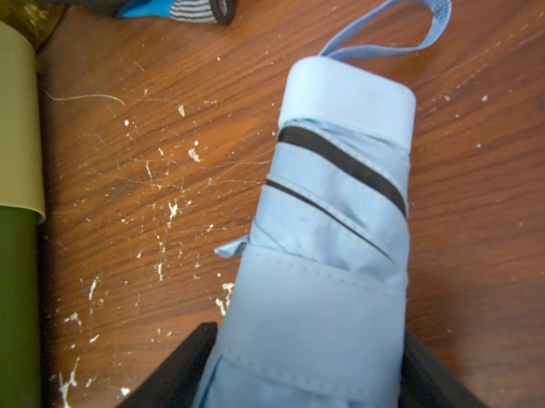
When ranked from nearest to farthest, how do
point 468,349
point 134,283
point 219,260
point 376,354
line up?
point 376,354 → point 468,349 → point 219,260 → point 134,283

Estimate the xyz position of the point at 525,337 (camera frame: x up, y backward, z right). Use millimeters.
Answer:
(-45, -75, 91)

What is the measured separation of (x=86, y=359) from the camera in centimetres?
16.9

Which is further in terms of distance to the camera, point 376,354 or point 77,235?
point 77,235

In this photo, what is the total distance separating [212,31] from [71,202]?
180 mm

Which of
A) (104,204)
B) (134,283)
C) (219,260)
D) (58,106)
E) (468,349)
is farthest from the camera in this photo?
(58,106)

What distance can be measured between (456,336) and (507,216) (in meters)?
0.05

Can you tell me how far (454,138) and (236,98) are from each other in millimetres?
126

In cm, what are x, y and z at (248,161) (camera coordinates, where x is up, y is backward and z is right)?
(2.4, -14.2, -1.4)

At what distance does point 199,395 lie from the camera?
0.209 ft

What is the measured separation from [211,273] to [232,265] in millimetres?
15

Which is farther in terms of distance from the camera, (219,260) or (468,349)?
(219,260)

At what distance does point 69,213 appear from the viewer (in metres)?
0.21

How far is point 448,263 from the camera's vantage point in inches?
3.51

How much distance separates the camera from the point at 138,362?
0.488 ft

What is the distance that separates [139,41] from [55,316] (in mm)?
225

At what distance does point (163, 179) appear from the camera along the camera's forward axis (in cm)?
17.1

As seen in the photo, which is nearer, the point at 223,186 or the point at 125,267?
the point at 223,186

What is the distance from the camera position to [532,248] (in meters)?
0.08

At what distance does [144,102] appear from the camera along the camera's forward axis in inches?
7.70

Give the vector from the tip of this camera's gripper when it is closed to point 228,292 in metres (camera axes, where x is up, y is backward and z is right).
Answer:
(0.004, -0.036, -0.032)

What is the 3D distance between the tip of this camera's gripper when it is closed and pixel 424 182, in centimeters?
8.6

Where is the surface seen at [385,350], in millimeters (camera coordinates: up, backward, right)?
(-36, -57, 29)

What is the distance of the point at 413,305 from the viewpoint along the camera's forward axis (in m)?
0.09

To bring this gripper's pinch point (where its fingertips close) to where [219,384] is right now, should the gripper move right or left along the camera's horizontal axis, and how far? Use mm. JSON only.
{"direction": "left", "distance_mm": 21}

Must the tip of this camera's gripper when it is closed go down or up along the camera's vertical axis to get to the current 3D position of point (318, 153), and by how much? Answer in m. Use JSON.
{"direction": "up", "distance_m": 0.066}

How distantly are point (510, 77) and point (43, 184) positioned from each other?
34.1 centimetres
